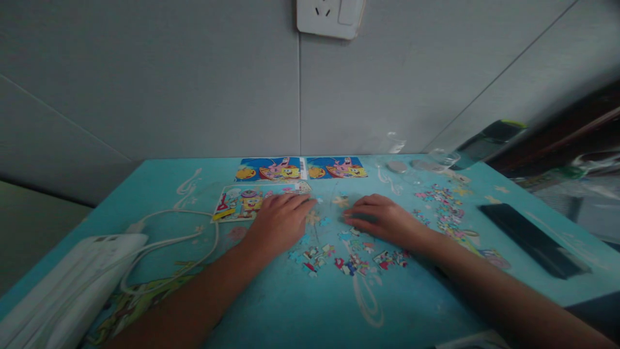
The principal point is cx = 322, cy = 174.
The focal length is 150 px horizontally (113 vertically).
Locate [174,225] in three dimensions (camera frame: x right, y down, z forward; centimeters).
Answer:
(-25.4, 11.5, 25.8)

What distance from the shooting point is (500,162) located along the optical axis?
591 mm

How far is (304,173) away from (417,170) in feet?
1.056

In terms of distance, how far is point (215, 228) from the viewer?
0.258 m

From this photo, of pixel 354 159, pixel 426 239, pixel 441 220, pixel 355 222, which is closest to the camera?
pixel 426 239

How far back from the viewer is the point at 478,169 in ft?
1.550

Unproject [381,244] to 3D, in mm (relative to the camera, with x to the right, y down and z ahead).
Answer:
(106, 162, 266)

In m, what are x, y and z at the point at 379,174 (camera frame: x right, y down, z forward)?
(0.153, -0.003, 0.403)

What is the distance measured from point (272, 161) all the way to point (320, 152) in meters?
0.136

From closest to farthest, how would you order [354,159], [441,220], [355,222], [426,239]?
1. [426,239]
2. [355,222]
3. [441,220]
4. [354,159]

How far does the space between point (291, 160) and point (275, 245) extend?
0.264 metres

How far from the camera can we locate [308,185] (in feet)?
1.148

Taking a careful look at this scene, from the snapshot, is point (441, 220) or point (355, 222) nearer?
point (355, 222)

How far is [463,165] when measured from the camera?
444mm

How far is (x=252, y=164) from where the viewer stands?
383 mm

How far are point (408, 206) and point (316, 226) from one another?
0.692 ft

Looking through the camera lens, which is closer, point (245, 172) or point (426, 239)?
point (426, 239)

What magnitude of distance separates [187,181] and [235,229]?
0.191m

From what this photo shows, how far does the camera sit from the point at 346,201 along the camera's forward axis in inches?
12.89

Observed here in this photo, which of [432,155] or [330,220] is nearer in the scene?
[330,220]

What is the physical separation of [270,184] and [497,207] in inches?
21.22

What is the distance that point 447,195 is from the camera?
373 millimetres

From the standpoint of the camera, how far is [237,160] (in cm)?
38.8
